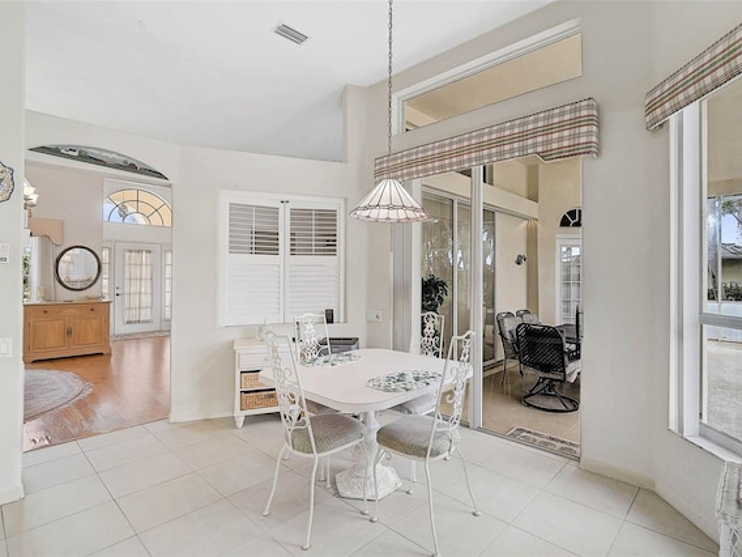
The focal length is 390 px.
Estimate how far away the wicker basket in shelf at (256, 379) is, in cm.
361.7
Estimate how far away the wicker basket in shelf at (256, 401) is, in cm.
362.7
